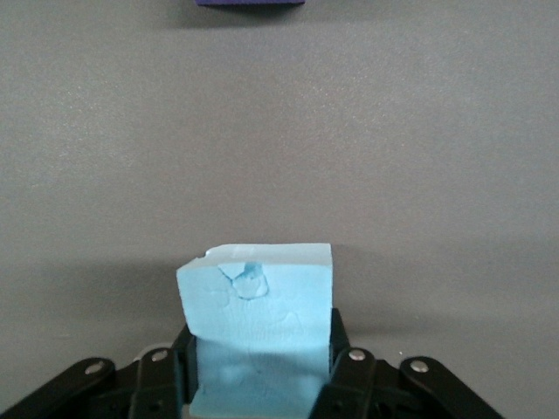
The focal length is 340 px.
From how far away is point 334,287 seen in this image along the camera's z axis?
198mm

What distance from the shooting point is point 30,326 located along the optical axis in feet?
0.66

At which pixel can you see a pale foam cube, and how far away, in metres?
[258, 327], 0.130 metres

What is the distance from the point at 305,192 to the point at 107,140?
118 mm

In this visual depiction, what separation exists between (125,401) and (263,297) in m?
0.05

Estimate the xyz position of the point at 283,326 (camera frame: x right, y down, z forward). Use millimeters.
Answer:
(1, 45, 130)

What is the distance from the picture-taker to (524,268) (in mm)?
198

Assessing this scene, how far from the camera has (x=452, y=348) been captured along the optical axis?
0.20m

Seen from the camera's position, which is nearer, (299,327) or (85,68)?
(299,327)

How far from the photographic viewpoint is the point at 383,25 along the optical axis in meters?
0.19

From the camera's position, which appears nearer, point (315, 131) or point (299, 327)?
point (299, 327)

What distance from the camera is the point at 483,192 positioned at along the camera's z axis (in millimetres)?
195

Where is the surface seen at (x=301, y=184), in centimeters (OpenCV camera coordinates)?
(1.1, -1.5, 19.5)

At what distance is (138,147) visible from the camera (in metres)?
0.19

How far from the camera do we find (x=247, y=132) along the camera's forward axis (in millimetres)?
194

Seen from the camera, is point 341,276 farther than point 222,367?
Yes

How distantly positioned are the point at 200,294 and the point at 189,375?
32 millimetres

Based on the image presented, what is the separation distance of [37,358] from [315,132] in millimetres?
213
